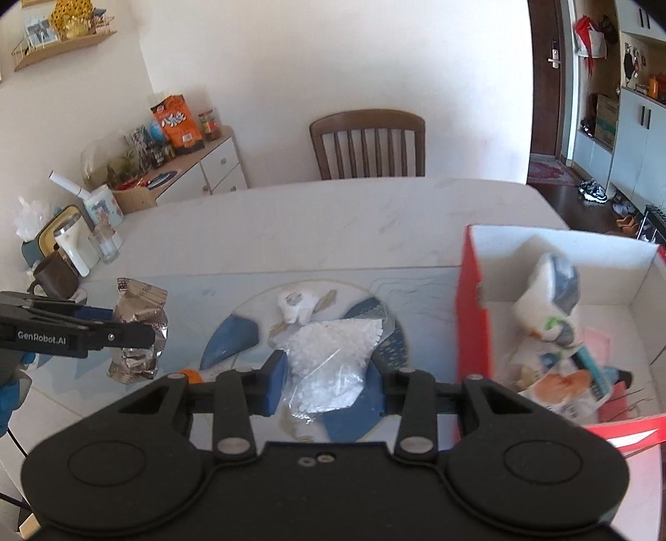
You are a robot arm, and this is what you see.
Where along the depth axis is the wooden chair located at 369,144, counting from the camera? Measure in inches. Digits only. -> 42.7
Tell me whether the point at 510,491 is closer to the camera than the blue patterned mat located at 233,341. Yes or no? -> Yes.
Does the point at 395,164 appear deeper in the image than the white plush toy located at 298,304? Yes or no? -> Yes.
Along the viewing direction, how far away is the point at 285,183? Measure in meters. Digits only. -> 1.275
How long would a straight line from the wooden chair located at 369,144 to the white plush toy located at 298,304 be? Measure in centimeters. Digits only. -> 94.1
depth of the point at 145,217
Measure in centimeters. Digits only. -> 69.9
